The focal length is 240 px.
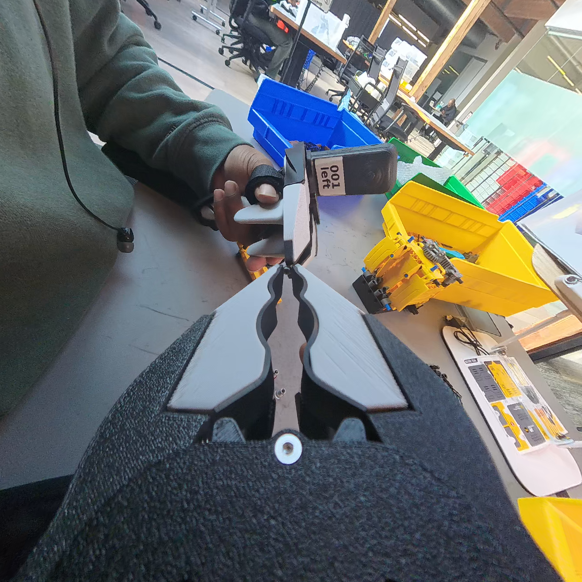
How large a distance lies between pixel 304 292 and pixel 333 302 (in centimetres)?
1.5

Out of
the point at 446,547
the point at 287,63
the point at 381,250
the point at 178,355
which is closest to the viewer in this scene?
the point at 446,547

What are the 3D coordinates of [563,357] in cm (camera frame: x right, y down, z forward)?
(274.8, 66.7, 245.8)

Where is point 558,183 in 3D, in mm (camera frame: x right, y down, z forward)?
(3793, -1519, 3462)

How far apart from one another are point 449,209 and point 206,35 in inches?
189.68

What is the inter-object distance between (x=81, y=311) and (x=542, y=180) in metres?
5.495

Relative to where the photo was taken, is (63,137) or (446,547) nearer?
(446,547)

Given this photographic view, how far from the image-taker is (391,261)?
327 millimetres

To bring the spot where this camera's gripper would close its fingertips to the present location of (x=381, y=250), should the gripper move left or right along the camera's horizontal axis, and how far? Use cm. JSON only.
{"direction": "right", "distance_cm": 12.3}

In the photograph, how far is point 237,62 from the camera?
3.447m

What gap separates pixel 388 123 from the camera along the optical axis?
3.151 meters

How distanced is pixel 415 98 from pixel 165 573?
6383mm

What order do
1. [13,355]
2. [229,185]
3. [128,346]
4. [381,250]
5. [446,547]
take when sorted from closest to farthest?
[446,547], [13,355], [128,346], [229,185], [381,250]

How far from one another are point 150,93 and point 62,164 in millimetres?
150

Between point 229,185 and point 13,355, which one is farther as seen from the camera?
point 229,185

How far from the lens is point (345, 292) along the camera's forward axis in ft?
1.175

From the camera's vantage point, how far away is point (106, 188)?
0.225 meters

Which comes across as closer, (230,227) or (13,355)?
(13,355)

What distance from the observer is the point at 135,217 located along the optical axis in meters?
0.271

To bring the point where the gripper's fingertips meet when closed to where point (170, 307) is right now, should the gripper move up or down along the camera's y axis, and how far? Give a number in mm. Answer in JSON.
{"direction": "down", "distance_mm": 30}

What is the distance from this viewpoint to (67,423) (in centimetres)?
15.4

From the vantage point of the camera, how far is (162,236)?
0.271 meters

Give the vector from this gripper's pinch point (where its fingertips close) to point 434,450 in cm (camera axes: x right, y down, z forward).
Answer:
(3.2, 5.0, -9.8)

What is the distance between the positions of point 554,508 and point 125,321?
16.24 inches

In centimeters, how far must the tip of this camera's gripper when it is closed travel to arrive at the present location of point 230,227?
11.4

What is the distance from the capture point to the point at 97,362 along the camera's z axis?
0.179 meters

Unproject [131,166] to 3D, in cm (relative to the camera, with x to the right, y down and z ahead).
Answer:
(-19.7, -15.3, 30.2)
